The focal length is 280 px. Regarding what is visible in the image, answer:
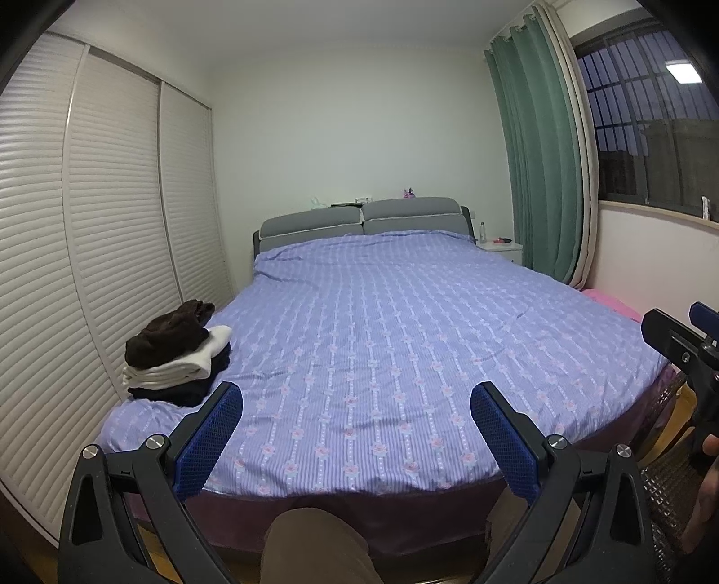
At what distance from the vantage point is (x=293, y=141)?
223.7 centimetres

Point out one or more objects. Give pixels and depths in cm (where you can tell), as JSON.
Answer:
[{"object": "barred window", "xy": [651, 112]}, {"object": "bed", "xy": [382, 315], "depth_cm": 93.1}, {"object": "grey headboard", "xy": [363, 218], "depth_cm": 229.5}]

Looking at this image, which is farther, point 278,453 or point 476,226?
point 476,226

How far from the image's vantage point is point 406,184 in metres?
2.416

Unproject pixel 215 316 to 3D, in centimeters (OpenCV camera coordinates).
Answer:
(-65.4, 4.0, 113.2)

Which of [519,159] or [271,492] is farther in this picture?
[519,159]

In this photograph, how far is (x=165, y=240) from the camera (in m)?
1.550

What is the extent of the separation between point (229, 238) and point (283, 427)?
2.466 m

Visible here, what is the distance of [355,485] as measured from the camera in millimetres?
381

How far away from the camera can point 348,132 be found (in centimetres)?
223.7

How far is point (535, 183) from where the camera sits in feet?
6.305

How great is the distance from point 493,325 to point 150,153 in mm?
2219

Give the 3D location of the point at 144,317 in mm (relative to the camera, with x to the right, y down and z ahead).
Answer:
(-1292, 63, 1293)

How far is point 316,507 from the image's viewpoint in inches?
14.95

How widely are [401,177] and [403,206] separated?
366 mm

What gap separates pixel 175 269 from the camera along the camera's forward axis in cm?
165.9

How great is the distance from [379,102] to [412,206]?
114.2 cm
